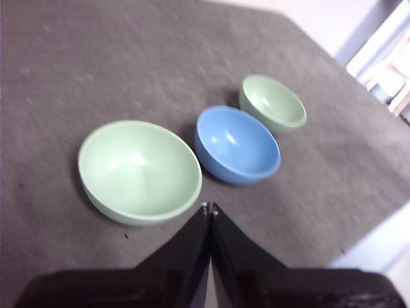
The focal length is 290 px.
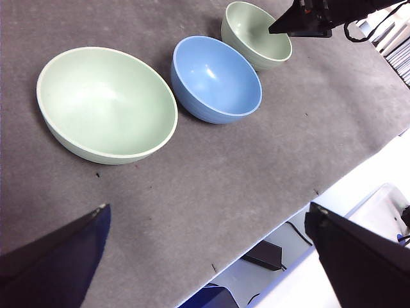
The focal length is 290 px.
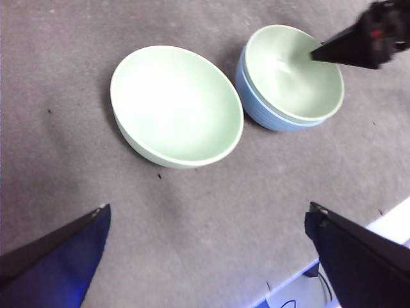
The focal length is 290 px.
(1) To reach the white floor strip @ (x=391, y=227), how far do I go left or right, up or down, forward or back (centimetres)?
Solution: 27.2 cm to the right, then 18.6 cm down, then 26.9 cm forward
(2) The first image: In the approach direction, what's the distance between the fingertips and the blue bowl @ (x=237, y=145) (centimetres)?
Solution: 36.4 cm
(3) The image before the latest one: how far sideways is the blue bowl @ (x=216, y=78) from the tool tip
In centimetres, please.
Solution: 1.0 cm to the right
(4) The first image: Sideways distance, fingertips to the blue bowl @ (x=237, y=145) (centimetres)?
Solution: 4.6 cm to the right
